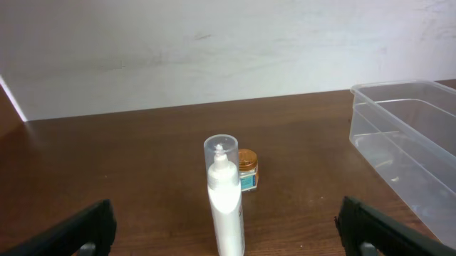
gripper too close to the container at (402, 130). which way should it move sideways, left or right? Left.
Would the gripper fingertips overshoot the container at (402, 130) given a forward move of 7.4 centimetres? No.
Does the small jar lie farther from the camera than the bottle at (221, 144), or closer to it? Farther.
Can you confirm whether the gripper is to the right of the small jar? No.
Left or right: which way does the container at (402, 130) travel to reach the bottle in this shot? Left.
